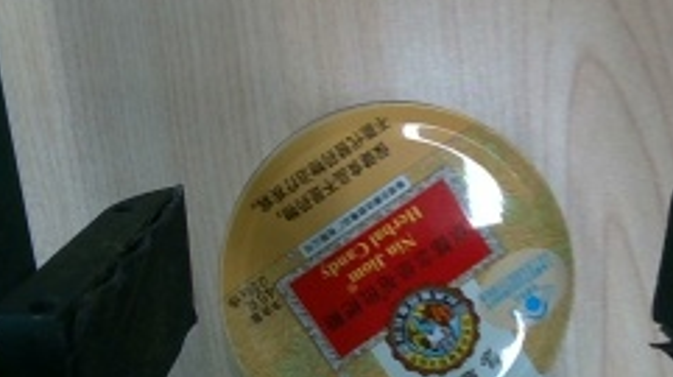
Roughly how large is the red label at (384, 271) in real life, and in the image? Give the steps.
True size ≈ 3.6 cm
Edges: (314, 321), (465, 215)
Size in pixels = √((465 - 314)² + (321 - 215)²) = 184 px
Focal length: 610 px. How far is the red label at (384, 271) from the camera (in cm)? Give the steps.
Depth = focal length · true size / size in pixels = 610 · 3.6 / 184 = 11.9 cm
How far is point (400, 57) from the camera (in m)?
0.142
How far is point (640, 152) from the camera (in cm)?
14.6
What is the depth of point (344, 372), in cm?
11.9
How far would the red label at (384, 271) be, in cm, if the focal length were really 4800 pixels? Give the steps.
Depth = focal length · true size / size in pixels = 4800 · 3.6 / 184 = 93.9 cm
